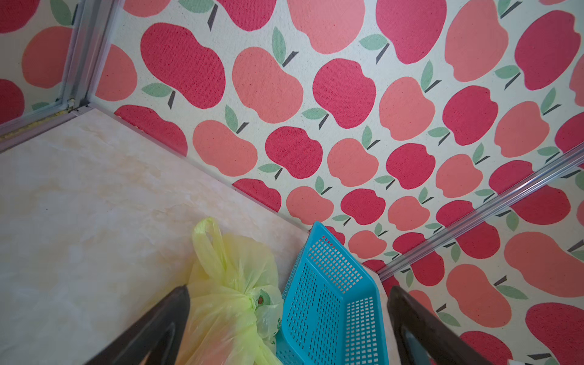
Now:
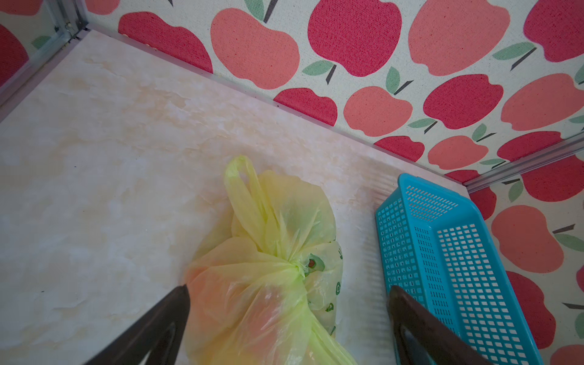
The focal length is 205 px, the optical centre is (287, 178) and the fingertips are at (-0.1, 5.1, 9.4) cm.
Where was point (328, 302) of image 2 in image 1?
[272, 333]
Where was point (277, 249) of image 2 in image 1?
[235, 285]
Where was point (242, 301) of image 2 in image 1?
[203, 326]
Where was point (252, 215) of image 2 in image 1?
[214, 264]
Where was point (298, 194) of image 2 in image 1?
[253, 248]
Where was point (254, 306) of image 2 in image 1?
[215, 326]
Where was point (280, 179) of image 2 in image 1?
[239, 237]
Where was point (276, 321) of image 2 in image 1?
[234, 334]
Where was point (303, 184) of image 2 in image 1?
[256, 243]
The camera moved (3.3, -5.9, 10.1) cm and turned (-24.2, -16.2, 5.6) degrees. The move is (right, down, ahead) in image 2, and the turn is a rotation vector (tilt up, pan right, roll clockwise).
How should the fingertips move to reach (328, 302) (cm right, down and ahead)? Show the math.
Match in image 1: (272, 333)
Lens distortion: small
Corrected for the turn = (272, 333) rotated by (24.2, 16.2, -5.6) degrees = (338, 225)
Parallax in y = 225 − 302 = -77 px
Pixels from centre = 225 − 178 = 47 px
Depth = (focal length × move down − pixels from centre × move ahead) ÷ parallax = (205 × (-5.9) − 47 × 10.1) ÷ (-77) = (-1209.5 − 474.7) ÷ (-77) = -1684.2 ÷ (-77) = 21.9 cm
Right of the camera ≈ 4.4 cm
Down from the camera ≈ 12.4 cm
Offset = (right, down, depth) − fingertips = (4.4, 12.4, 21.9) − (-0.1, 5.1, 9.4) = (4.5, 7.3, 12.5) cm
Would the fingertips close on that exact spot? no
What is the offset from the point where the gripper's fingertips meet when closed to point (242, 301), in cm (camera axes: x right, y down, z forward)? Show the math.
Match in image 1: (203, 326)
Lens distortion: small
Corrected for the turn = (203, 326) rotated by (24.2, 16.2, -5.6) degrees = (282, 219)
Parallax in y = 219 − 301 = -82 px
Pixels from centre = 219 − 178 = 41 px
Depth = (focal length × move down − pixels from centre × move ahead) ÷ parallax = (205 × (-5.9) − 41 × 10.1) ÷ (-82) = (-1209.5 − 414.1) ÷ (-82) = -1623.6 ÷ (-82) = 19.8 cm
Right of the camera ≈ -4.4 cm
Down from the camera ≈ 11.2 cm
Offset = (right, down, depth) − fingertips = (-4.4, 11.2, 19.8) − (-0.1, 5.1, 9.4) = (-4.3, 6.1, 10.4) cm
Would the fingertips close on that exact spot? no
